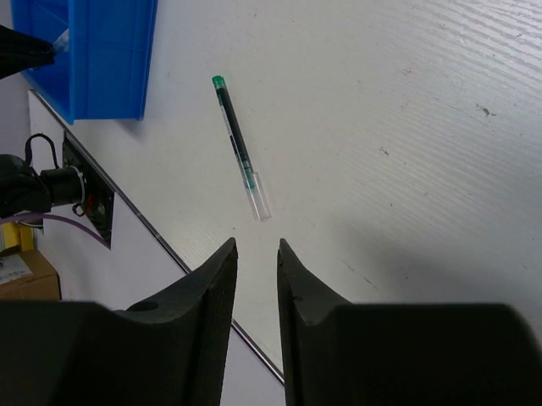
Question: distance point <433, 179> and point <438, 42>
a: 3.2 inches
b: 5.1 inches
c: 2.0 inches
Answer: a

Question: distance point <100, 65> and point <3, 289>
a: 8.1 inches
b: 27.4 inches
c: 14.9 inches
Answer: b

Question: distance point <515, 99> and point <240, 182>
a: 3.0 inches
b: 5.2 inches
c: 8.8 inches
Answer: c

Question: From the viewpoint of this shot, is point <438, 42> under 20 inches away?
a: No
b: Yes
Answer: b

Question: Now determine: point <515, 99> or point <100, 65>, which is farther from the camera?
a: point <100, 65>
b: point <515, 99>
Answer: a

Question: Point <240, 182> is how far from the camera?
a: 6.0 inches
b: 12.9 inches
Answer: b

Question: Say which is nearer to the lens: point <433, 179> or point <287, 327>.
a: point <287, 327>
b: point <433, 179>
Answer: a

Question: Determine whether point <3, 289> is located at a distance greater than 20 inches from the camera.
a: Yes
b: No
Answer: a

